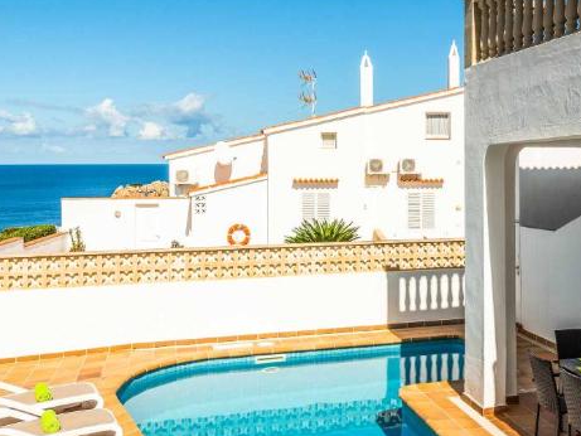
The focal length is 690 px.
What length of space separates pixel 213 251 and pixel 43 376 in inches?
170

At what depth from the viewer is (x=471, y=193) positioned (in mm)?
10450

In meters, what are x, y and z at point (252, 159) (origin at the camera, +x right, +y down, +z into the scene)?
(-1.58, -2.71, 32.09)

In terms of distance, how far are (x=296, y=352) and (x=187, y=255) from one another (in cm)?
339

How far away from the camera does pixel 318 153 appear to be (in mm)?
25339

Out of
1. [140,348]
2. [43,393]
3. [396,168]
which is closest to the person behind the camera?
[43,393]

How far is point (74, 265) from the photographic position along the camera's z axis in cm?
1611

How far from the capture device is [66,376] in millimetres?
14351

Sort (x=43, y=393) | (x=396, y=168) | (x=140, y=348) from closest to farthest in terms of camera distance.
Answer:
(x=43, y=393), (x=140, y=348), (x=396, y=168)

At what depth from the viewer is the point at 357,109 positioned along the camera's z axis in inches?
984

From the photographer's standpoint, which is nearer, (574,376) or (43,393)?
(574,376)

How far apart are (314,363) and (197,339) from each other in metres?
2.97

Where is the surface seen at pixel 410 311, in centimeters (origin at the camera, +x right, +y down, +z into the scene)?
(307, 237, 1732)

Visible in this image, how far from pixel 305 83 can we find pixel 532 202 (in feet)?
60.4

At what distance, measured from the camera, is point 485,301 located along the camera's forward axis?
406 inches

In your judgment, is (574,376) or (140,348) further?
(140,348)

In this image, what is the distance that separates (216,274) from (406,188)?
35.1 ft

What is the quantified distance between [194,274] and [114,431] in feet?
22.8

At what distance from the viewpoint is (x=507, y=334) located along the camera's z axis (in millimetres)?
10616

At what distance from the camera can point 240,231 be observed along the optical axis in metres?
24.2

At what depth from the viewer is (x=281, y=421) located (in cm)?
1213

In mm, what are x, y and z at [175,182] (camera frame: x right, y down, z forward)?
(-5148, -1724, 33346)
